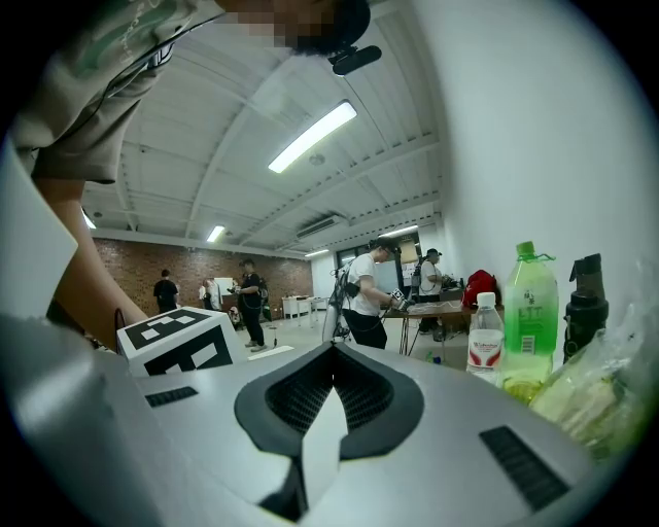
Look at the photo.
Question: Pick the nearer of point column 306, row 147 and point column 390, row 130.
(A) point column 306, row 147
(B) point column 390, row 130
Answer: (A)

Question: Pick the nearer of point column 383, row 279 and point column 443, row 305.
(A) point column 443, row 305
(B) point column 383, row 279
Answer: (A)

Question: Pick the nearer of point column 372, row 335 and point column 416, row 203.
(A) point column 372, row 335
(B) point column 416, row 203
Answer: (A)

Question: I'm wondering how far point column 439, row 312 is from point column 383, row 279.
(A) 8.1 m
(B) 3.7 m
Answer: (B)

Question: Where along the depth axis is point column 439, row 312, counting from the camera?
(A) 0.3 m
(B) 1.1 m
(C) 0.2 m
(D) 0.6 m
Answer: (B)

